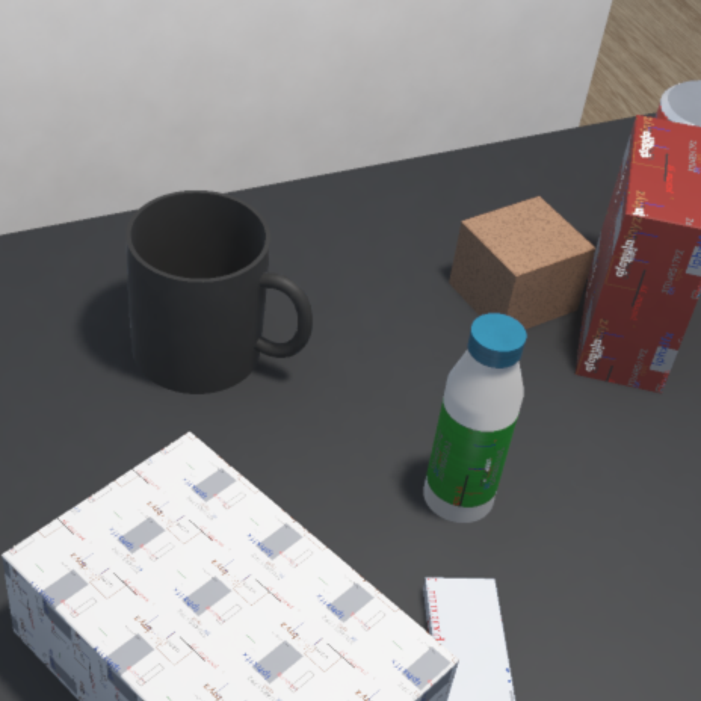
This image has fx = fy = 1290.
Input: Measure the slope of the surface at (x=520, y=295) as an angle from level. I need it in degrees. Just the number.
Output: 90
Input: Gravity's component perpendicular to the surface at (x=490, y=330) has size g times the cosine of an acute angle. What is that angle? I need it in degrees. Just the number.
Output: 0
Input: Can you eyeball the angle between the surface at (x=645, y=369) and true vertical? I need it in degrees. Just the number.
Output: 0
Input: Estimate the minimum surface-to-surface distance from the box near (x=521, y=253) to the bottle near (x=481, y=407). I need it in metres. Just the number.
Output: 0.127
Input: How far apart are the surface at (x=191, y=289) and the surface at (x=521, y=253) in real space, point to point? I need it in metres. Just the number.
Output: 0.241
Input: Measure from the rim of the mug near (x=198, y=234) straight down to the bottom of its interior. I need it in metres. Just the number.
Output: 0.098
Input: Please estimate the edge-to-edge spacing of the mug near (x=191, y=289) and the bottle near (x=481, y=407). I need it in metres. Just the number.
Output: 0.106
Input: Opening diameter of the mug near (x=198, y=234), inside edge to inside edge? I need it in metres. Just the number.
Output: 0.085
